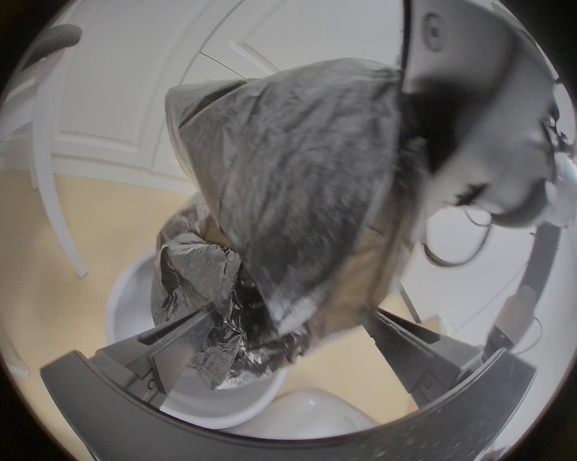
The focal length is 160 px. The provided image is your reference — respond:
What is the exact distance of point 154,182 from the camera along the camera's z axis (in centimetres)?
42.5

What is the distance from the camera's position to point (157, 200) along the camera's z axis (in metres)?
0.427

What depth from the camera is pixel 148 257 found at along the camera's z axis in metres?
0.142

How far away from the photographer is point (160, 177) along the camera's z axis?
1.387 feet

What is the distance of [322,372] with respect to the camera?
0.410 meters

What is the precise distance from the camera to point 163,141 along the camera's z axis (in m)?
0.336

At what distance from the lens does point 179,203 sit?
1.598 feet

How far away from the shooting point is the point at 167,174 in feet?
1.401
